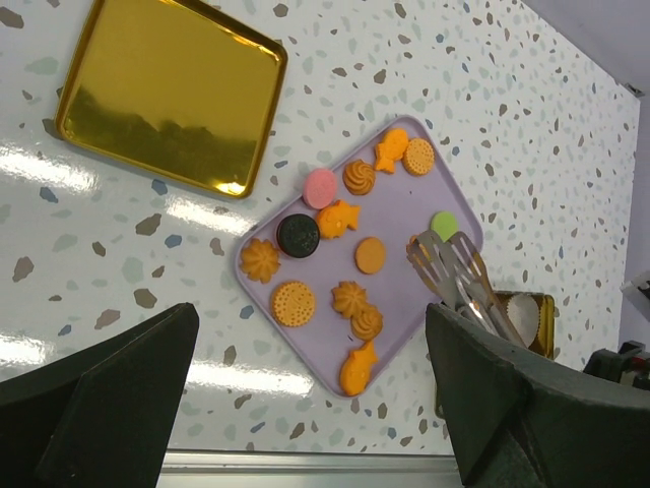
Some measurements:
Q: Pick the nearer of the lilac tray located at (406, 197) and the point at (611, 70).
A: It looks like the lilac tray located at (406, 197) is nearer.
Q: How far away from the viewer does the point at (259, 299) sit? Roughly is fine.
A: The depth is 40cm.
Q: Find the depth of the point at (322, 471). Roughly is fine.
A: Depth: 43cm.
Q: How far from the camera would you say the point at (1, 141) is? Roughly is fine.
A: About 31cm from the camera.
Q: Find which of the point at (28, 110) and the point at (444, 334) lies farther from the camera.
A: It would be the point at (28, 110).
